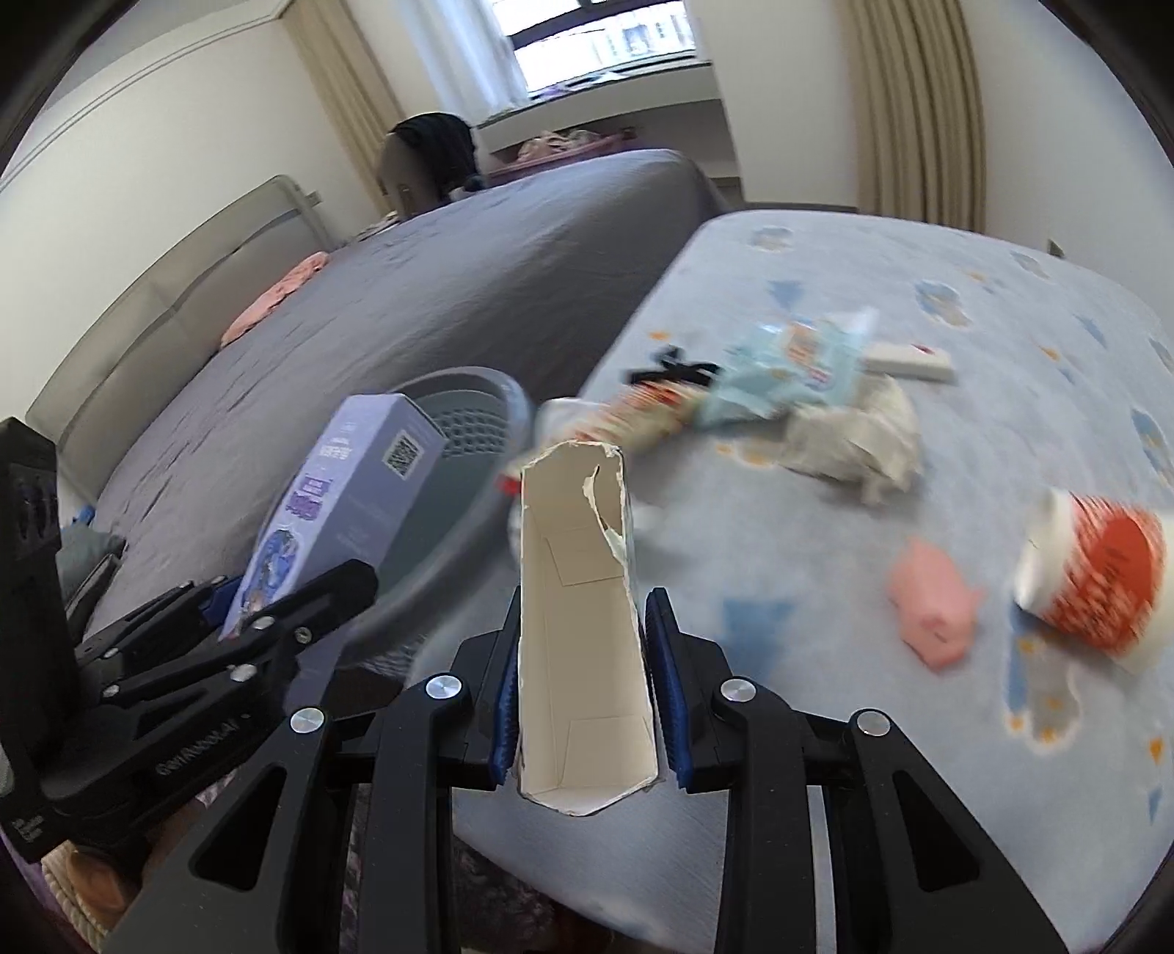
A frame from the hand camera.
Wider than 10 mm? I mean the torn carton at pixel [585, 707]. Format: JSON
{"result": true}

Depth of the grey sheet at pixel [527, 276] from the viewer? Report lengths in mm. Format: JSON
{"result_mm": 574}

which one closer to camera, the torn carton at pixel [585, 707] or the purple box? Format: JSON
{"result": "torn carton"}

